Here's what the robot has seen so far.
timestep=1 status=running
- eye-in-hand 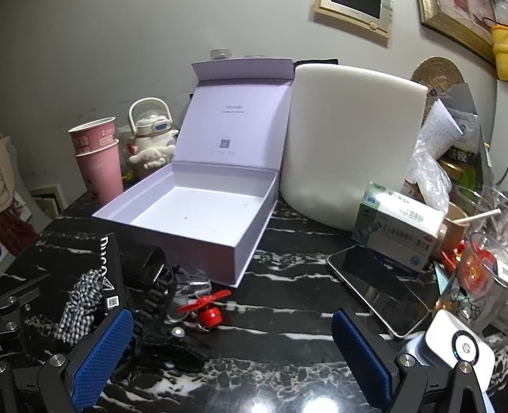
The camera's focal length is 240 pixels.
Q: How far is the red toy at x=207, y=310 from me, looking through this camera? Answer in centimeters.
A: 21.1 cm
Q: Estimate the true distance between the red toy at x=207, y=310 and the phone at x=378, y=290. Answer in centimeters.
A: 20.0 cm
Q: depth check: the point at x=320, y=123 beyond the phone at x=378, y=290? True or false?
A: true
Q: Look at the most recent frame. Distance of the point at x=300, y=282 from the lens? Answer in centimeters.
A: 27.3 cm
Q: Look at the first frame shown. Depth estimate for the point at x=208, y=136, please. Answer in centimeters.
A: 46.8 cm
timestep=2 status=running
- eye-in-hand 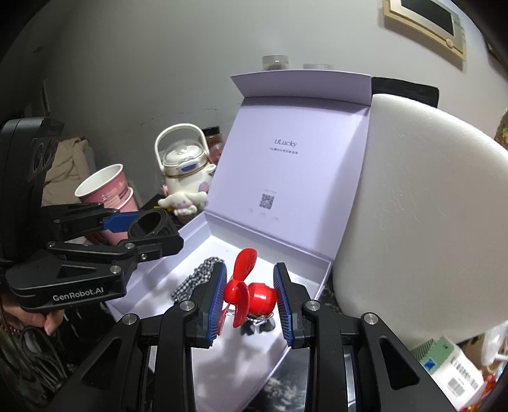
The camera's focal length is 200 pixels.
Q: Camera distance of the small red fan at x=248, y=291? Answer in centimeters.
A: 9.5 cm
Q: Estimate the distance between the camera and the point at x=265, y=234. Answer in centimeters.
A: 26.8 cm
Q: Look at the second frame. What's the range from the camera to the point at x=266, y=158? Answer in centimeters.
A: 27.8 cm
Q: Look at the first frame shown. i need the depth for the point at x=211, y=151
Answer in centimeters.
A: 45.8 cm
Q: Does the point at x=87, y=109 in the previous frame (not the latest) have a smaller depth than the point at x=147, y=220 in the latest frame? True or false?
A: false
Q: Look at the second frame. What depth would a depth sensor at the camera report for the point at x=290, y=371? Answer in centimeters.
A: 16.9 cm
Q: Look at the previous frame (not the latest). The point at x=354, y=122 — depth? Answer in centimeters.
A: 30.2 cm
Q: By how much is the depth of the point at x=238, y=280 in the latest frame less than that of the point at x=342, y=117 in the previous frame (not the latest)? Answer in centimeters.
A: 20.7 cm
